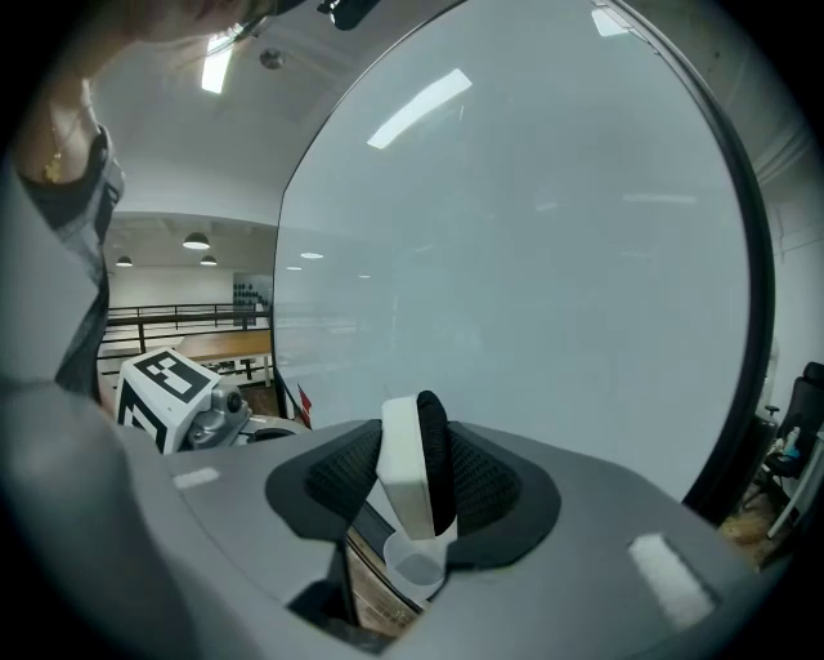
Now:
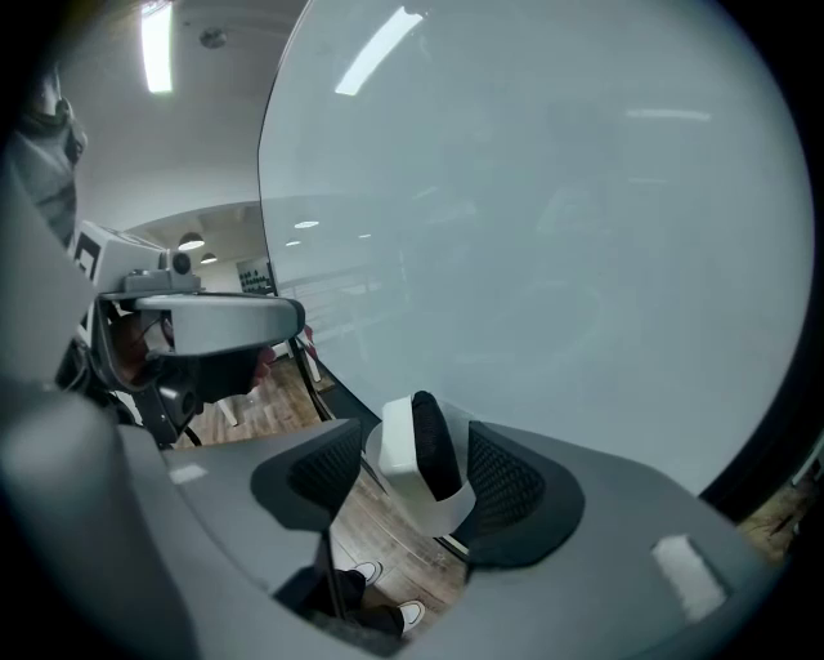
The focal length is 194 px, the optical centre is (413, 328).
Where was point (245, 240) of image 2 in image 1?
[249, 255]
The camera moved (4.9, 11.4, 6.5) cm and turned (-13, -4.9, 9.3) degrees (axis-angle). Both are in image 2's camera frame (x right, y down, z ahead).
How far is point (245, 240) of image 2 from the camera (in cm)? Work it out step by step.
Same point in image 1: (249, 255)
Lens distortion: too large to triangulate
Estimated depth ≈ 296.1 cm
